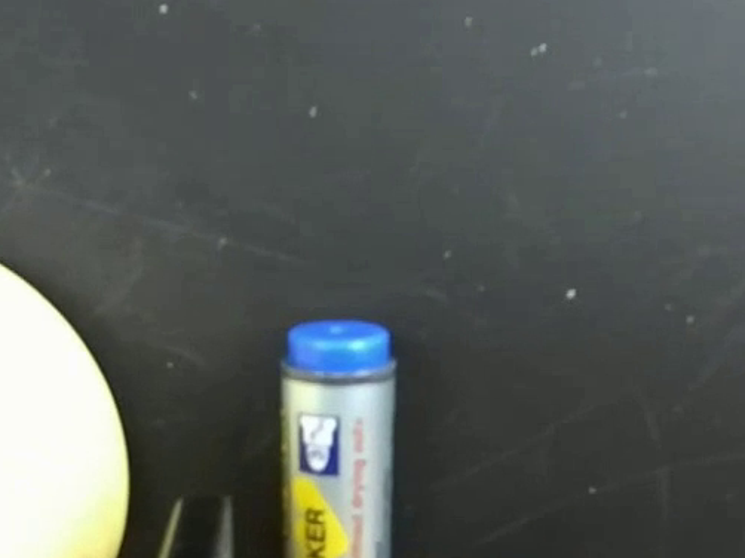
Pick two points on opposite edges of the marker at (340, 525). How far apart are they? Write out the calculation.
Physical span ≈ 1.8 cm
Opposite edges: (285, 525), (391, 525)
Span in the image = 391 − 285 = 106 px
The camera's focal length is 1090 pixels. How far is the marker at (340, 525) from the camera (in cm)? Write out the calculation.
Distance from the camera = focal length × physical span ÷ span in the image = 1090 × 1.8 ÷ 106 = 18.5 cm
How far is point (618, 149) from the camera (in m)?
0.177
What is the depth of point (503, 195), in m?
0.181
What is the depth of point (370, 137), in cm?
18.0
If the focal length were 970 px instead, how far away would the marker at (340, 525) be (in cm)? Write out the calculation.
Distance from the camera = focal length × physical span ÷ span in the image = 970 × 1.8 ÷ 106 = 16.5 cm
